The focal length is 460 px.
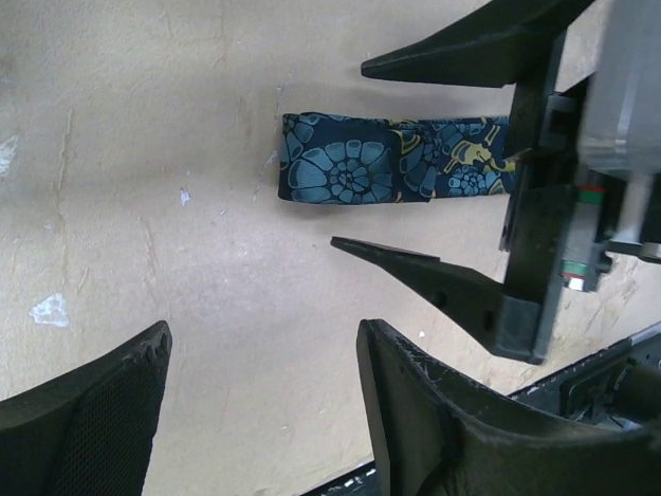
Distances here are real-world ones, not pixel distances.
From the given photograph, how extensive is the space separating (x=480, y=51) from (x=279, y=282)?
161 mm

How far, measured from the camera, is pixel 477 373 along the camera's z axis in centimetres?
40.5

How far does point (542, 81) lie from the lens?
19.8 cm

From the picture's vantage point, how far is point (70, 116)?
0.196m

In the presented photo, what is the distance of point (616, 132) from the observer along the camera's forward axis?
0.105 m

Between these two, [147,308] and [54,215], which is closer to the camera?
[54,215]

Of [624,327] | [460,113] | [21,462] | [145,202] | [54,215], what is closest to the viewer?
[21,462]

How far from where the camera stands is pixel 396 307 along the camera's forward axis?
333mm

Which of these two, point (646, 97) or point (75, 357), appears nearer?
point (646, 97)

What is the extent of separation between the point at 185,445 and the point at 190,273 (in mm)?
108

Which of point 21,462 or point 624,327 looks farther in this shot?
point 624,327

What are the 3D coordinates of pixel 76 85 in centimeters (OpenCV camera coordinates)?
(-11.3, -7.3, 19.4)

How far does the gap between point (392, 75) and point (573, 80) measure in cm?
22.4

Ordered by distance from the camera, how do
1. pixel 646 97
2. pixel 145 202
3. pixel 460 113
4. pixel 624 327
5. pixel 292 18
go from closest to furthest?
1. pixel 646 97
2. pixel 145 202
3. pixel 292 18
4. pixel 460 113
5. pixel 624 327

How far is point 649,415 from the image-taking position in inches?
18.93

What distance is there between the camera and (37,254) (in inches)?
7.86

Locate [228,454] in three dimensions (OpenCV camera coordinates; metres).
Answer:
(-0.065, 0.132, 0.283)

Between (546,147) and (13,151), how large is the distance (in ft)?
0.745

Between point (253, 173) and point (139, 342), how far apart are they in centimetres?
14.8

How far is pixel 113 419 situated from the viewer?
93 millimetres

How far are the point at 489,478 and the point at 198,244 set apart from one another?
20.5 centimetres

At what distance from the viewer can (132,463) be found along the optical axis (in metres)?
0.105

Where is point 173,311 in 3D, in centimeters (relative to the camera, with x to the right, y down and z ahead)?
(-8.6, 3.5, 24.2)
